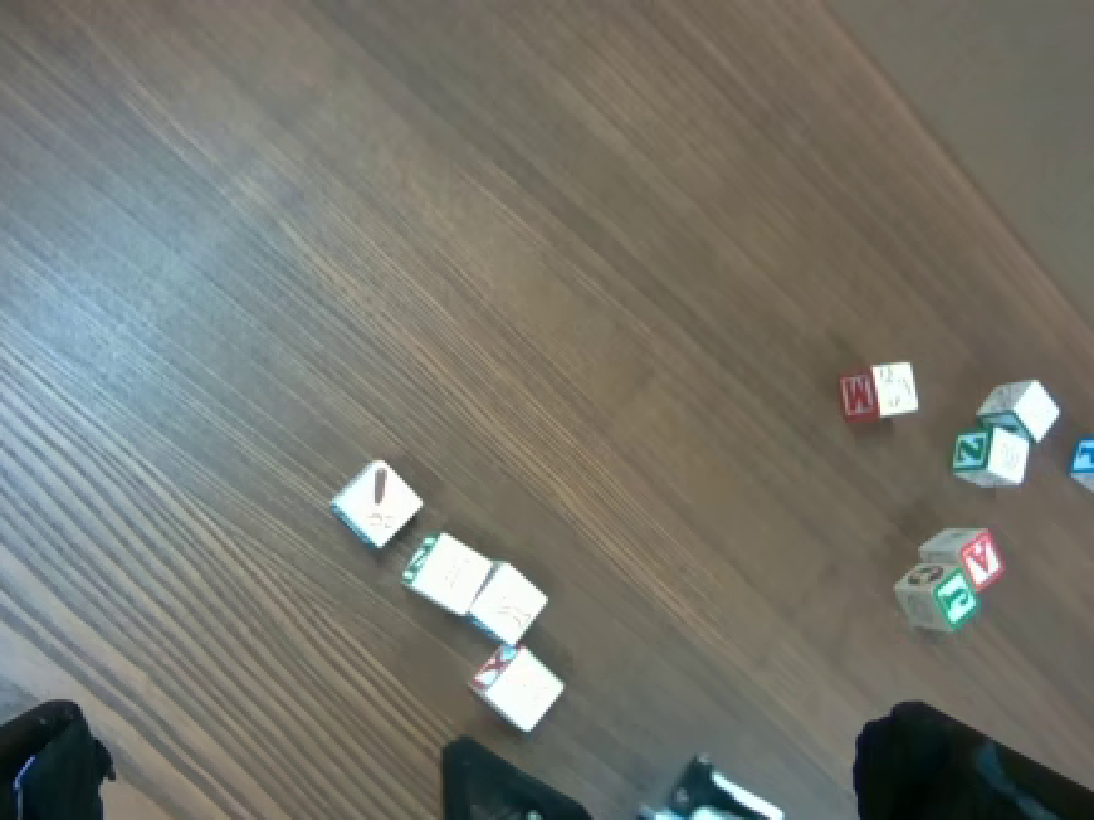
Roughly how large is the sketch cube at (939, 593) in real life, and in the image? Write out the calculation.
Real size ≈ 4.3 cm
Edge pixels: (911, 622), (961, 572)
Size in the image = sqrt((961 - 911)^2 + (622 - 572)^2) = 71 px
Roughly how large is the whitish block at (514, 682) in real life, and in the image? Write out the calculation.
Real size ≈ 3.8 cm
Edge pixels: (488, 659), (547, 710)
Size in the image = sqrt((547 - 488)^2 + (710 - 659)^2) = 78 px
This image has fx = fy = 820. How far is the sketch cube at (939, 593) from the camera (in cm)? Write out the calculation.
Depth = focal length * real size / size in the image = 820 * 4.3 / 71 = 49.7 cm
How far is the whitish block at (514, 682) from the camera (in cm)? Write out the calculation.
Depth = focal length * real size / size in the image = 820 * 3.8 / 78 = 39.9 cm
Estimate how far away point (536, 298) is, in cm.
44.9
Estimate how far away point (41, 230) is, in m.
0.374
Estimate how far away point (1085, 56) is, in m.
0.606
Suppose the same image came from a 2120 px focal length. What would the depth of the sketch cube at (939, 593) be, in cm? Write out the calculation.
Depth = focal length * real size / size in the image = 2120 * 4.3 / 71 = 128.4 cm
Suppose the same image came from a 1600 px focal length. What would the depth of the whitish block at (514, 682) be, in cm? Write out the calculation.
Depth = focal length * real size / size in the image = 1600 * 3.8 / 78 = 77.9 cm
